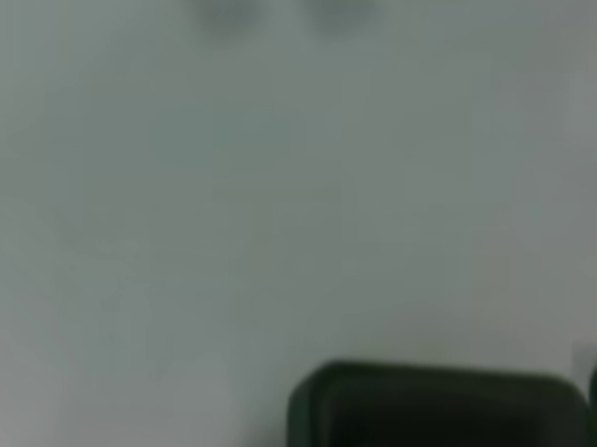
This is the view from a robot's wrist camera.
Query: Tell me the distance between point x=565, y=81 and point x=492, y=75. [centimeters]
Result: 2.2 cm
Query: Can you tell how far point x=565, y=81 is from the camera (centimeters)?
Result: 33.3 cm
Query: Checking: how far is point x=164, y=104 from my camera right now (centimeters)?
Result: 28.9 cm
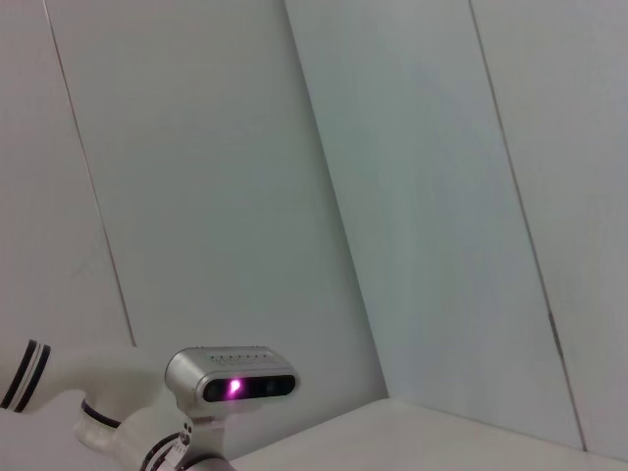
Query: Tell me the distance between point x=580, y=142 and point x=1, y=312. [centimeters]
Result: 73.3 cm
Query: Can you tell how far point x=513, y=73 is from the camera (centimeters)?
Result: 59.0 cm
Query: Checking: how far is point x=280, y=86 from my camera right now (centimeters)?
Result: 98.4 cm
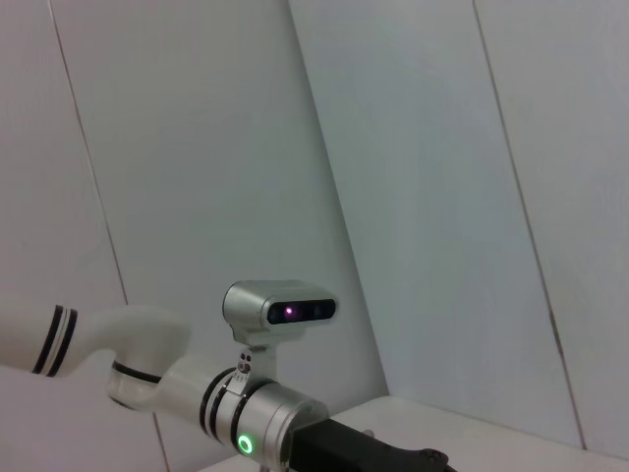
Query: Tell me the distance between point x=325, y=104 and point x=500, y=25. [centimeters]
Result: 40.0 cm
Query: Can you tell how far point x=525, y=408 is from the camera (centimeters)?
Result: 72.6 cm
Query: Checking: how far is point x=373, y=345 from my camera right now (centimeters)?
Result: 104.9 cm
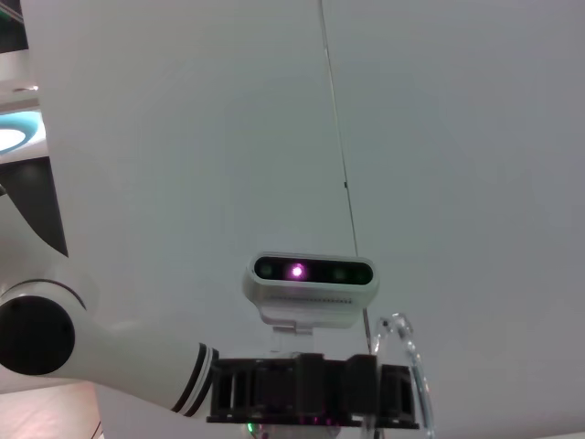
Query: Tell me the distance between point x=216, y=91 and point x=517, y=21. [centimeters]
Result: 40.3 cm
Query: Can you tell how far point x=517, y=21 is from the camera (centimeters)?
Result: 72.4 cm
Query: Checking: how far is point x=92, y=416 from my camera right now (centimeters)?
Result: 355.7 cm
